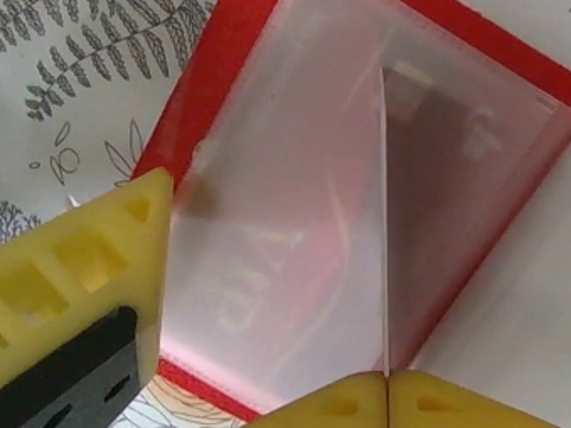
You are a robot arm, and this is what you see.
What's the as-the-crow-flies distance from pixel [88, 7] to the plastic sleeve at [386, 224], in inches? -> 3.4
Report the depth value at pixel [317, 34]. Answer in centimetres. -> 13.8
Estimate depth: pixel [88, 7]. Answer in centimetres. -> 15.8
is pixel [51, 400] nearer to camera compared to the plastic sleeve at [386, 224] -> Yep.
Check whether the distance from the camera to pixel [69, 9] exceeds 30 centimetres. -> Nope.
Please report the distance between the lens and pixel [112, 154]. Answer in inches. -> 6.5
